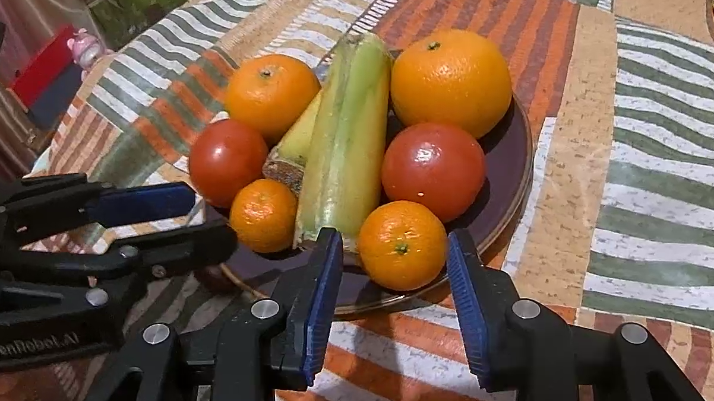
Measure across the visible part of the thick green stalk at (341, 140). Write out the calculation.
Real span ≈ 3.4 cm
Edges: (311, 136), (384, 146)
Span in pixels = √((384 - 311)² + (146 - 136)²) = 74 px
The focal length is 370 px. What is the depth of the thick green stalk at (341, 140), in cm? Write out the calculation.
Depth = focal length · real span / span in pixels = 370 · 3.4 / 74 = 17.0 cm
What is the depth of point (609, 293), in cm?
13.7
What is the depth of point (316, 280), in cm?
9.0
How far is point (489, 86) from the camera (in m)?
0.172
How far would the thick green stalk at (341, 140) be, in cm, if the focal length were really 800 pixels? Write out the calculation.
Depth = focal length · real span / span in pixels = 800 · 3.4 / 74 = 36.8 cm
